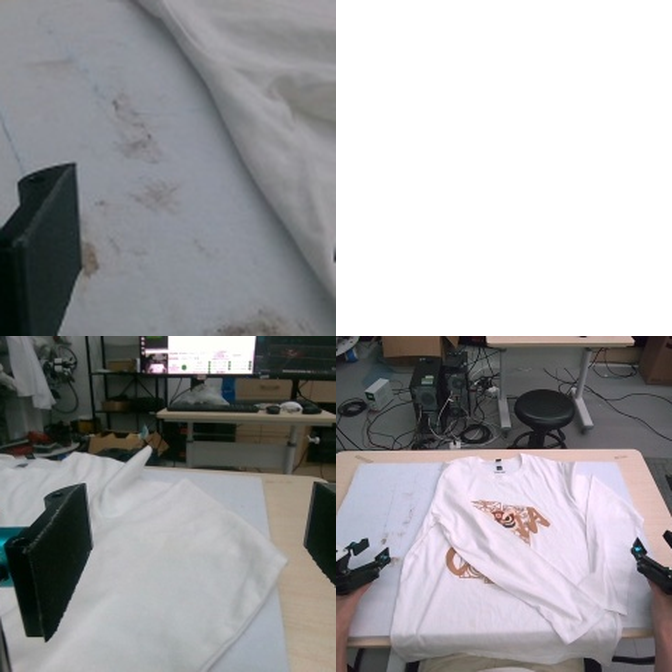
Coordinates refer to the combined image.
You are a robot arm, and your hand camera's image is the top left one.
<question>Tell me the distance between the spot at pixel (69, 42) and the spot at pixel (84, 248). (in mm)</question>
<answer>184 mm</answer>
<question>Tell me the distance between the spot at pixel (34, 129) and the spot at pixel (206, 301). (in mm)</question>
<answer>124 mm</answer>
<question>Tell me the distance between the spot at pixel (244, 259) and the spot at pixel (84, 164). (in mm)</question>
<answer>82 mm</answer>
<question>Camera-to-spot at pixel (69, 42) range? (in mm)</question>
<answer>313 mm</answer>
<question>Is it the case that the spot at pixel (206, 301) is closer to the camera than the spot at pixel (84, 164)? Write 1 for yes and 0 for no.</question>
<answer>1</answer>
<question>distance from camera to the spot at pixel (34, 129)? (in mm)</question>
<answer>229 mm</answer>
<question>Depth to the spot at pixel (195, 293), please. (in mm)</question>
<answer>155 mm</answer>
